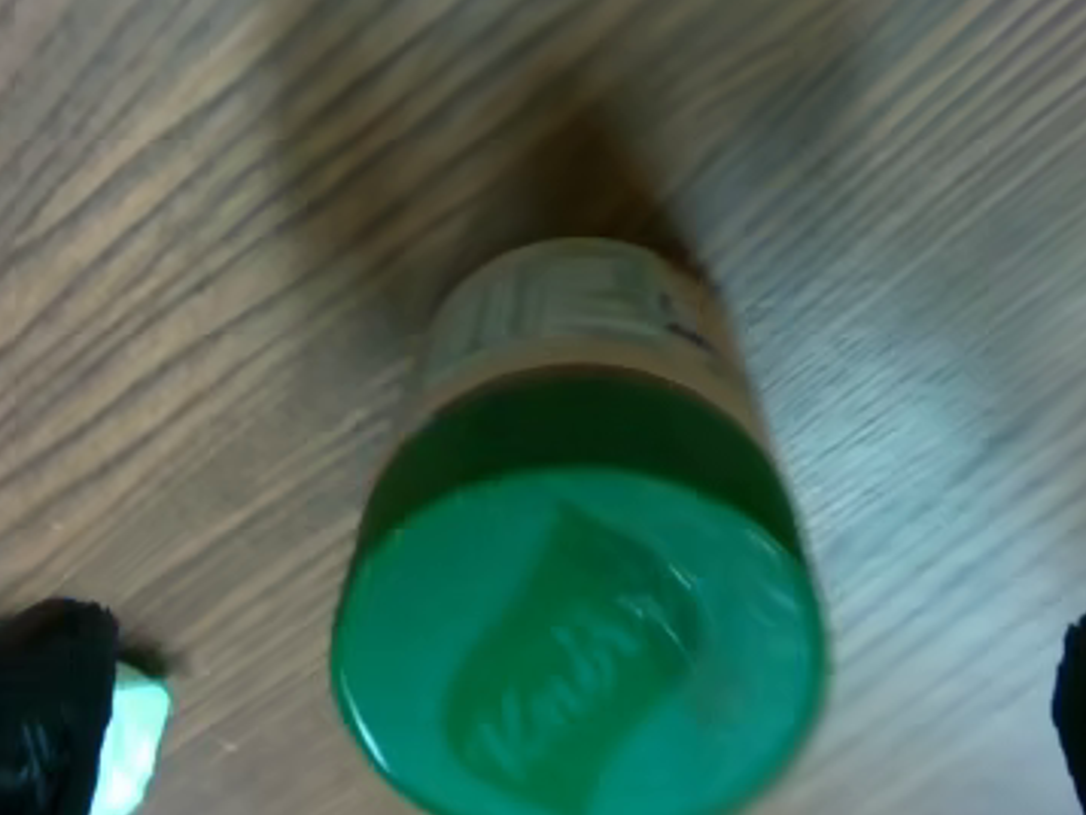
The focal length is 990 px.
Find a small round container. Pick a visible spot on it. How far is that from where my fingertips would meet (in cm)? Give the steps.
Where the fingertips would meet: at (588, 657), depth ≈ 9.5 cm
Small round container: at (576, 658), depth ≈ 12.3 cm
Ahead = object depth − fingertip depth = 12.3 − 9.5 = 2.8 cm
Right of the fingertips ≈ -0.2 cm
Down from the fingertips ≈ 1.1 cm
Total distance = √(ahead² + right² + down²) = √(2.8² + (-0.2)² + 1.1²) = 3.0 cm
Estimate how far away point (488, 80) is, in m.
0.181
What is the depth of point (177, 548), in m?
0.220
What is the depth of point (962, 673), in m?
0.235
